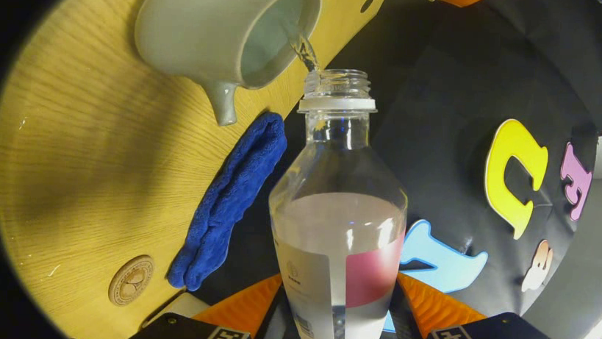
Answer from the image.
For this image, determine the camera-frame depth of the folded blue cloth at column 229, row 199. Approximately 34.3 centimeters.
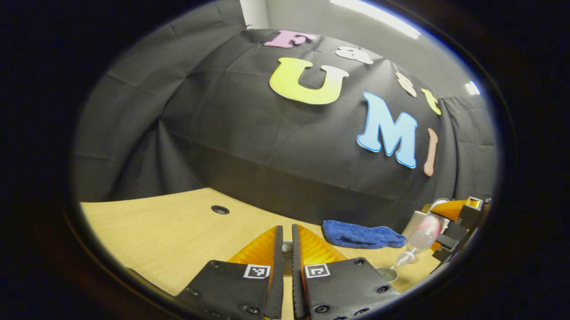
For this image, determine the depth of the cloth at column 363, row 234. Approximately 39.1 centimeters.
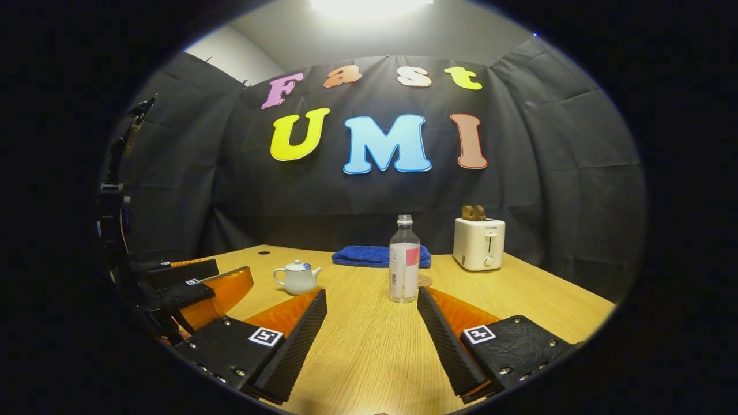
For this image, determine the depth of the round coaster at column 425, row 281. Approximately 42.2 centimeters.
